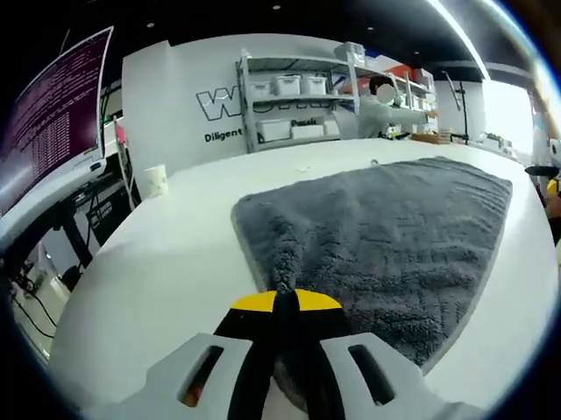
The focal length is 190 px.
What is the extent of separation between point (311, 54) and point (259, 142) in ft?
6.13

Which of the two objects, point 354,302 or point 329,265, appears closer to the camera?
point 354,302

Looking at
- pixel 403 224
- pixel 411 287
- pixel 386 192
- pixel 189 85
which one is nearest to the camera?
pixel 411 287

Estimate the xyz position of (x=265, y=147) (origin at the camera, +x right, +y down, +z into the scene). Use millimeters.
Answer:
(-229, -759, 2168)

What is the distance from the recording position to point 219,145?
2381mm

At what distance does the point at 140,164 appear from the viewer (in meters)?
1.90

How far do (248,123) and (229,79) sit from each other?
30.10 inches

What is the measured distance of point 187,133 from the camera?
212.3 cm

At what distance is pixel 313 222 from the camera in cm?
19.9

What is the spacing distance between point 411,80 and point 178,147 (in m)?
5.34

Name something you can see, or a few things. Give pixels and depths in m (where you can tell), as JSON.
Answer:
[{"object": "grey fluffy towel", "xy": [386, 223], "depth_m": 0.177}, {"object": "paper cup", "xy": [154, 179], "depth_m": 0.438}, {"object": "large monitor", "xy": [47, 122]}, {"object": "white table", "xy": [166, 255], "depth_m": 0.188}]

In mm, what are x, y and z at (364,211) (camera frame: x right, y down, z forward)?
(95, 2, 207)

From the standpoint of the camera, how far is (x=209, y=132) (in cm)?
226.4

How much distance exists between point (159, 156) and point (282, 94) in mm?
1778

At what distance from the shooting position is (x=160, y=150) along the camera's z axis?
2008 millimetres

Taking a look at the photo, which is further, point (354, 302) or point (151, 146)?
point (151, 146)

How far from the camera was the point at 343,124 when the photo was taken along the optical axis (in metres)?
1.61

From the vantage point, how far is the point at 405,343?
6.6 centimetres
